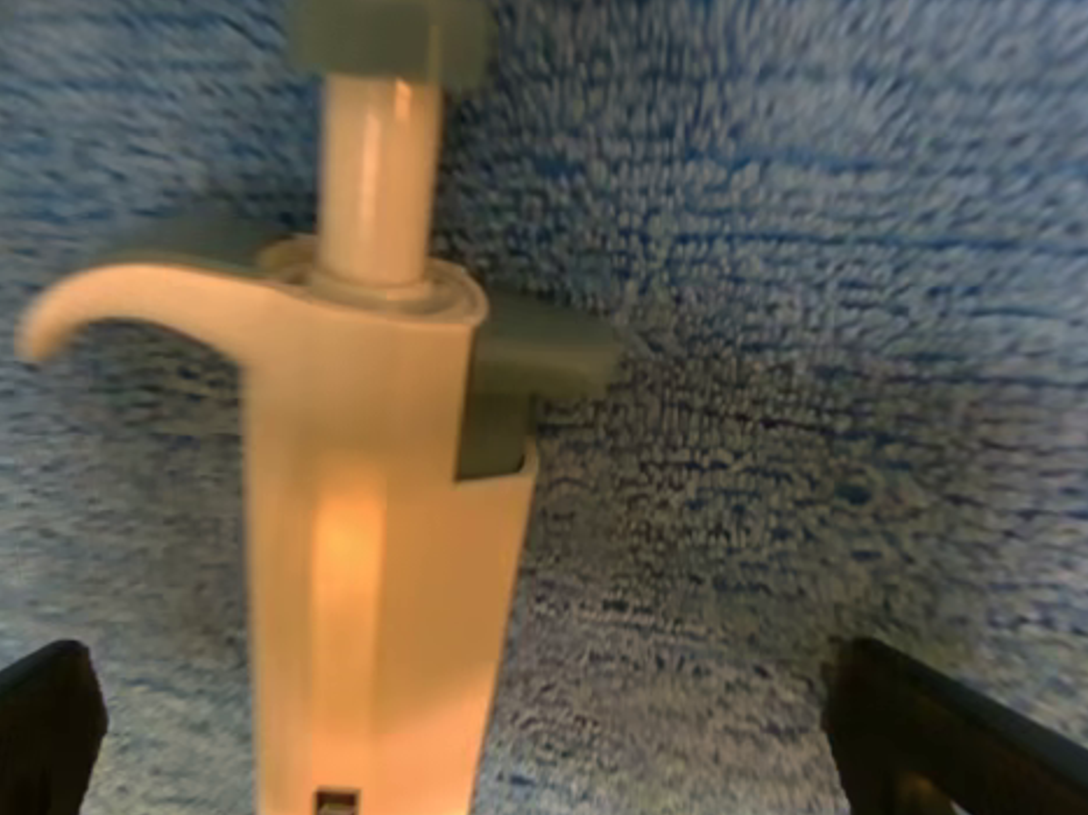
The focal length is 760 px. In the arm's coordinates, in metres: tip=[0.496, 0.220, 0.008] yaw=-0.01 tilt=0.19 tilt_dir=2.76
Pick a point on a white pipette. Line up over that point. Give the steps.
White pipette: pixel (380, 573)
Where the gripper would land: (446, 689)
Offset right in the picture ≈ -0.003 m
Offset up in the picture ≈ 0.027 m
Picture right, in the arm's axes = (cos(yaw), sin(yaw)) = (cos(-0.01), sin(-0.01)) = (1.000, -0.010)
Picture up, in the arm's axes = (-sin(yaw), cos(yaw)) = (0.010, 1.000)
Move = offset right * picture right + offset up * picture up = -0.003 * (1.000, -0.010) + 0.027 * (0.010, 1.000) = (-0.003, 0.027) m
Goal = tip + move = (0.496, 0.220) + (-0.003, 0.027) = (0.493, 0.247) m
Distance to move = sqrt((-0.003)^2 + 0.027^2) = 0.027 m
Lined up to begin with (within 0.02 m)? 0.027 >= 0.02, so no
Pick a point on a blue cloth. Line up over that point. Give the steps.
Blue cloth: pixel (881, 338)
Where the gripper would land: (446, 689)
Offset right in the picture ≈ 0.046 m
Offset up in the picture ≈ 0.045 m
Picture right, in the arm's axes = (cos(yaw), sin(yaw)) = (cos(-0.01), sin(-0.01)) = (1.000, -0.010)
Picture up, in the arm's axes = (-sin(yaw), cos(yaw)) = (0.010, 1.000)
Move = offset right * picture right + offset up * picture up = 0.046 * (1.000, -0.010) + 0.045 * (0.010, 1.000) = (0.046, 0.045) m
Goal = tip + move = (0.496, 0.220) + (0.046, 0.045) = (0.542, 0.265) m
Distance to move = sqrt(0.046^2 + 0.045^2) = 0.064 m
Lined up to begin with (within 0.02 m)? 0.064 >= 0.02, so no
